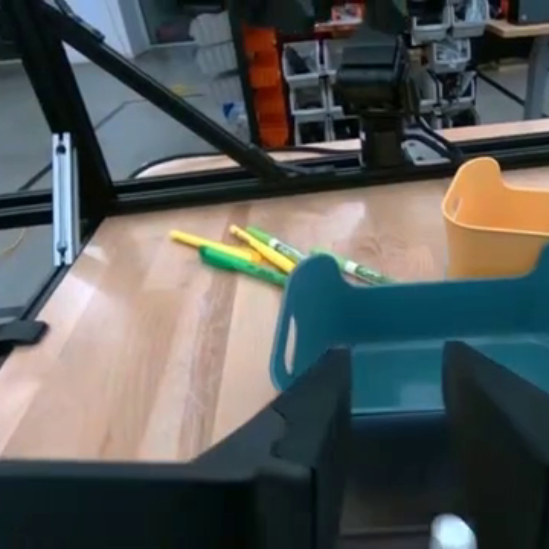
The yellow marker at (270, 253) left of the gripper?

yes

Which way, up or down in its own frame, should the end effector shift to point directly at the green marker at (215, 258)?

down

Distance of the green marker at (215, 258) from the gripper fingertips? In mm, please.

403

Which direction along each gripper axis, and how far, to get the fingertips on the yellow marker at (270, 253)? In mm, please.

85 left, 94 down, 364 forward

